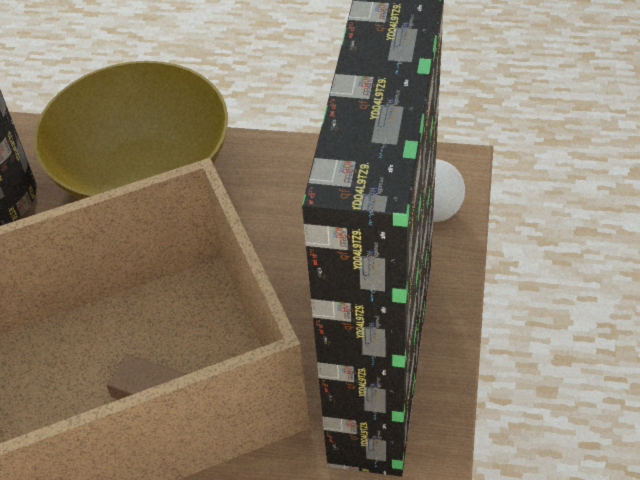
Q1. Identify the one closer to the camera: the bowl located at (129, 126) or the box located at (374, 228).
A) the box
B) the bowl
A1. A

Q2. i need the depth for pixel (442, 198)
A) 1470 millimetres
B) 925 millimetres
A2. B

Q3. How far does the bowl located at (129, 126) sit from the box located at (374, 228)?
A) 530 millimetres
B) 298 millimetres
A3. A

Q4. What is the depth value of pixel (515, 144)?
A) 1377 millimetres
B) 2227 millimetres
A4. B

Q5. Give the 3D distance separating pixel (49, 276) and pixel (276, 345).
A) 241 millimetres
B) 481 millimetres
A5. A

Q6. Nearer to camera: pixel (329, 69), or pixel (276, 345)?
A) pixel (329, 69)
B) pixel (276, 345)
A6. B

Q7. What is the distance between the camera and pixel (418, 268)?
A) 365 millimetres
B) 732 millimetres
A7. B

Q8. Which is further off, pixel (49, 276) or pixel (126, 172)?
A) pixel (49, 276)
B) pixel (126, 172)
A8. B

